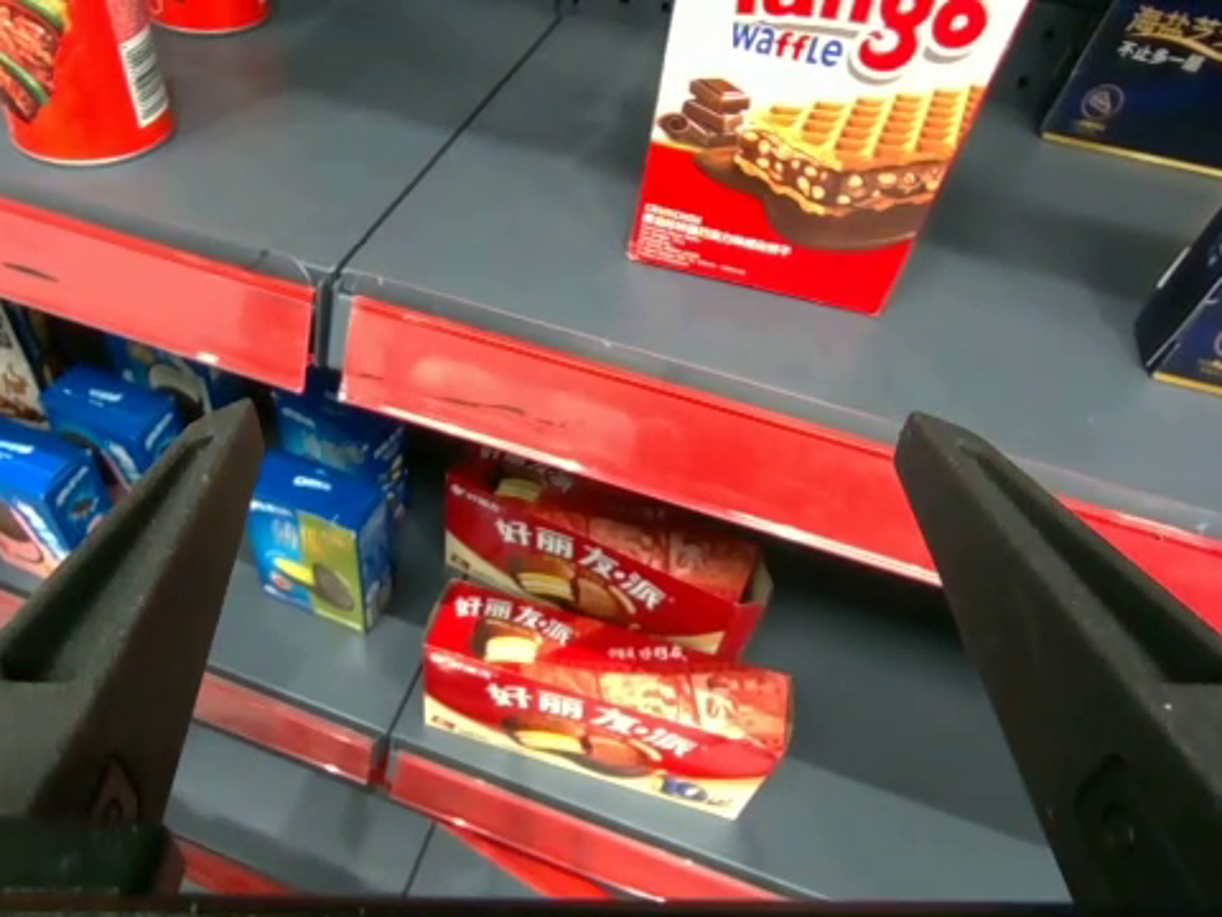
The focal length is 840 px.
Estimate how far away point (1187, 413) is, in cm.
29.2
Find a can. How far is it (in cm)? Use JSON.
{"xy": [67, 52], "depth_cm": 32.0}
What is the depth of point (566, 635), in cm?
55.4
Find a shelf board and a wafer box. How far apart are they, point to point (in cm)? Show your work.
Shelf board: at (663, 378), depth ≈ 29.7 cm
Wafer box: at (821, 90), depth ≈ 26.6 cm
Gap in the image plane ≈ 10.1 cm
Depth gap = 29.7 - 26.6 = 3.1 cm
Straight-line distance = √(gap in the image plane² + depth gap²) = √(10.1² + 3.1²) = 10.6 cm
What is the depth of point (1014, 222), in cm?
37.4
